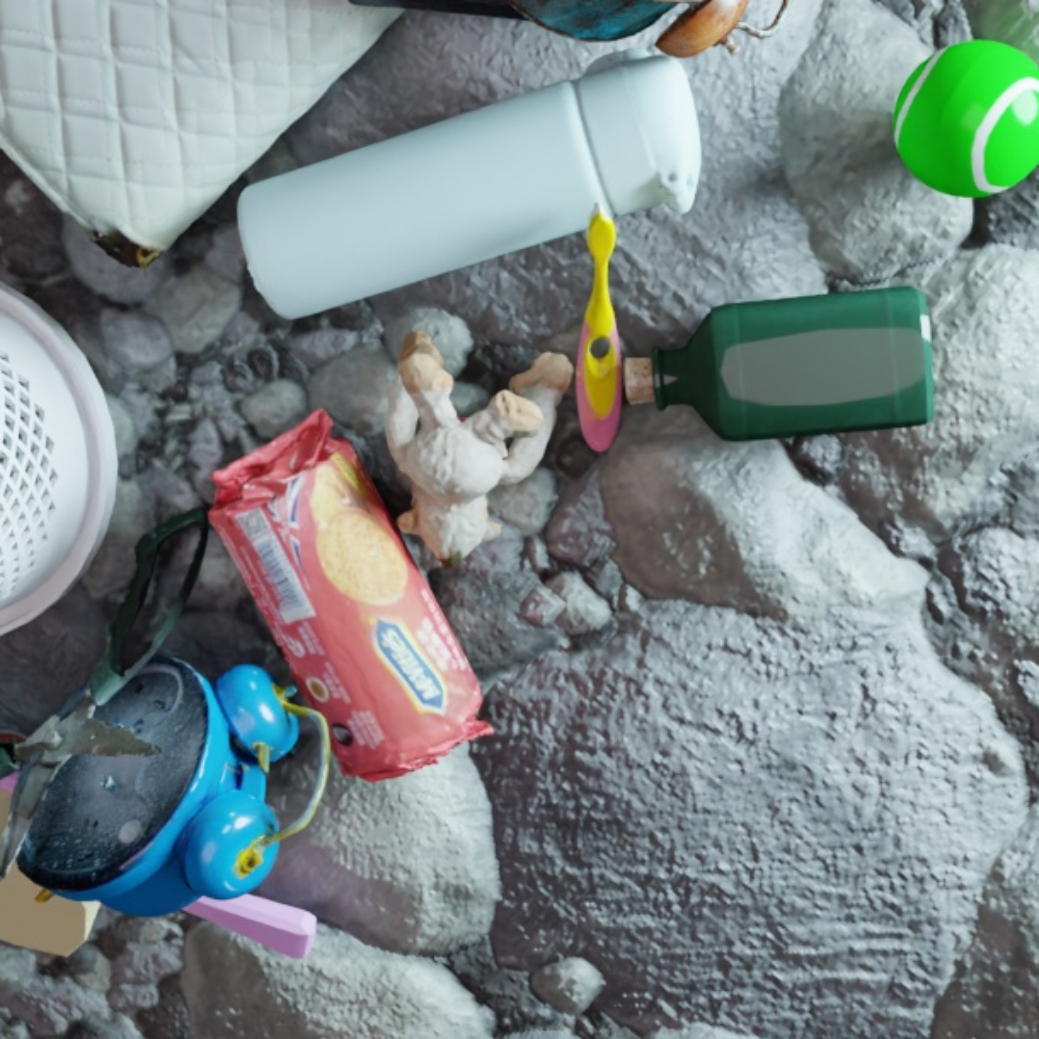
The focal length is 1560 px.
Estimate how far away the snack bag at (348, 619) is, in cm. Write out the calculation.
Edge pixels: (263, 445), (430, 764)
Physical span parallel to the image plane ≈ 17.1 cm
Apparent span = √((430 − 263)² + (764 − 445)²) = 360 px
Distance = focal length × physical span / apparent span = 1560 × 17.1 / 360 = 74.1 cm
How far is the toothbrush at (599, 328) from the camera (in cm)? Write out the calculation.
Edge pixels: (599, 208), (599, 452)
Physical span parallel to the image plane ≈ 11.0 cm
Apparent span = 452 − 208 = 244 px
Distance = focal length × physical span / apparent span = 1560 × 11.0 / 244 = 70.3 cm
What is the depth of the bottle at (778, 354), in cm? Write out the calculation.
Edge pixels: (624, 383), (933, 354)
Physical span parallel to the image plane ≈ 13.8 cm
Apparent span = √((933 − 624)² + (383 − 354)²) = 310 px
Distance = focal length × physical span / apparent span = 1560 × 13.8 / 310 = 69.4 cm
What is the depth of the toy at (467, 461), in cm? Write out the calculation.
Edge pixels: (431, 338), (431, 552)
Physical span parallel to the image plane ≈ 10.0 cm
Apparent span = 552 − 338 = 214 px
Distance = focal length × physical span / apparent span = 1560 × 10.0 / 214 = 72.9 cm
